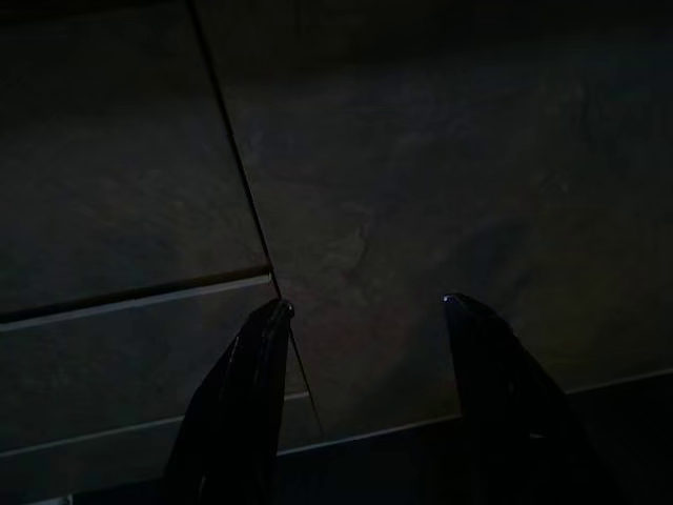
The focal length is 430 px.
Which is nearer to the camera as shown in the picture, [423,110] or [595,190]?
[423,110]

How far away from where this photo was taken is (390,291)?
13.47 inches

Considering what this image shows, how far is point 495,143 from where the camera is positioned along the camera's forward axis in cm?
25.0

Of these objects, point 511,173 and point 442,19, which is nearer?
point 442,19

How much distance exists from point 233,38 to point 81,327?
23.5cm

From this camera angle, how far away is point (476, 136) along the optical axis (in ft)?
0.802

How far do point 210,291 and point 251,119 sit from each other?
5.52 inches

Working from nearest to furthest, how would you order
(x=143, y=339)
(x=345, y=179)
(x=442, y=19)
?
(x=442, y=19)
(x=345, y=179)
(x=143, y=339)

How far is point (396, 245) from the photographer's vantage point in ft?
0.998

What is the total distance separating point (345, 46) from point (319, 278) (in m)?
0.167

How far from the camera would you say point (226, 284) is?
1.004ft

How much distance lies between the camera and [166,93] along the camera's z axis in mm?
203

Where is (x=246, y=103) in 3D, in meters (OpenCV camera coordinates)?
(-0.046, -0.073, 0.213)

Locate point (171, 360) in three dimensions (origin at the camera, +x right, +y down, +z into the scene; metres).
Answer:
(-0.137, 0.090, 0.347)

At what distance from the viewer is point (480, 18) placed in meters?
0.197

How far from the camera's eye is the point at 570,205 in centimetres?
30.0

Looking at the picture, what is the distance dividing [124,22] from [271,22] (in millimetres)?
61

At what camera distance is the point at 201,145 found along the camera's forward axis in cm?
22.6

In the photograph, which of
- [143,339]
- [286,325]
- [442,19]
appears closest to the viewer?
[286,325]

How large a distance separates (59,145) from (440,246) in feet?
0.787

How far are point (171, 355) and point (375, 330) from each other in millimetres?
171

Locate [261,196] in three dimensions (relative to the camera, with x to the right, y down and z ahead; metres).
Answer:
(-0.047, -0.032, 0.255)
